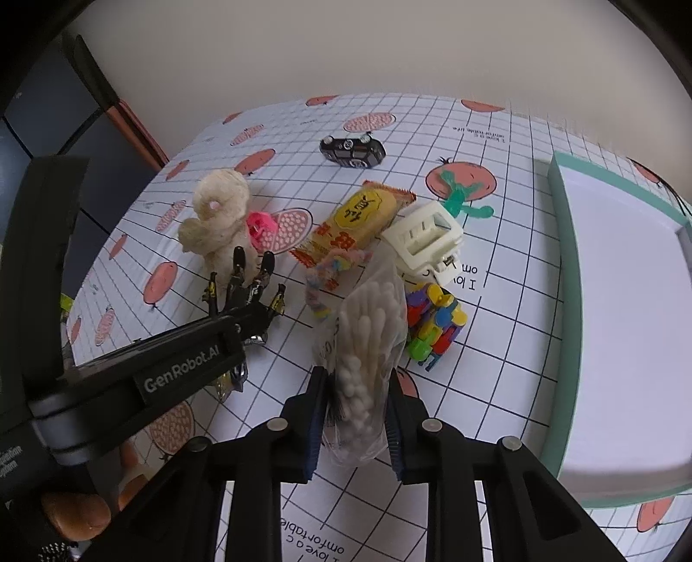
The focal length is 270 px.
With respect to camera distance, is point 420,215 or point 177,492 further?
point 420,215

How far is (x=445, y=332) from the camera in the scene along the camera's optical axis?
14.1cm

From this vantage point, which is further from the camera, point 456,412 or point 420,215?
point 420,215

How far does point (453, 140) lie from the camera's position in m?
0.25

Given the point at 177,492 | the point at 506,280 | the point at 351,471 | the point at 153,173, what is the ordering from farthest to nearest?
1. the point at 153,173
2. the point at 506,280
3. the point at 351,471
4. the point at 177,492

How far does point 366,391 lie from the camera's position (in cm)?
9.8

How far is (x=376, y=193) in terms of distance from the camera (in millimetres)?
198

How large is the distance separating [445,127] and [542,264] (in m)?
0.22

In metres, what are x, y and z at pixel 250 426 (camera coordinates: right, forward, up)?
(-0.073, 0.169, -0.088)

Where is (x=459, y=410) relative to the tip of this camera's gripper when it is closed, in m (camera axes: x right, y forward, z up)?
(0.064, 0.013, -0.027)

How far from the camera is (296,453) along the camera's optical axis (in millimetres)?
68

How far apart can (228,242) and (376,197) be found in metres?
0.12

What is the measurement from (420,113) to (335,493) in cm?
43.4

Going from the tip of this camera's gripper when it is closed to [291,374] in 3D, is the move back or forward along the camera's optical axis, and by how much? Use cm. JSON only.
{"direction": "forward", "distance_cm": 5.0}

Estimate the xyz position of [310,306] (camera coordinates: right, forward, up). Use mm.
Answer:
(-29, 189, -1)

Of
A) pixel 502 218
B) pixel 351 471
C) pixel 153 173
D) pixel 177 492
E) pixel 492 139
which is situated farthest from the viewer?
pixel 153 173

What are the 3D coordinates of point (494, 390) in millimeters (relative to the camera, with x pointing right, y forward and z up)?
(88, 141, -53)

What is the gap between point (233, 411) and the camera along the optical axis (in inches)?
6.98

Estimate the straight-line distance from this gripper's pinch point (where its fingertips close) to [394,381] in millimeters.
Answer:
34

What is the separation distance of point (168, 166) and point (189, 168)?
16.5cm

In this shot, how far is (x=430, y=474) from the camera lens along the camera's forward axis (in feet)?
0.20

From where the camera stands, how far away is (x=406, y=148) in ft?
0.85

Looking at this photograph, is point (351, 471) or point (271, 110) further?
point (271, 110)

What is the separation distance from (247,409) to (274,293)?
0.10 metres

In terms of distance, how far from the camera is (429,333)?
13.5 cm

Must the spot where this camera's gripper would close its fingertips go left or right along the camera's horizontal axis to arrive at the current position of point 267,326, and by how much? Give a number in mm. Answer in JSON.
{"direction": "left", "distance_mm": 56}

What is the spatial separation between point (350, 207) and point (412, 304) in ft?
0.33
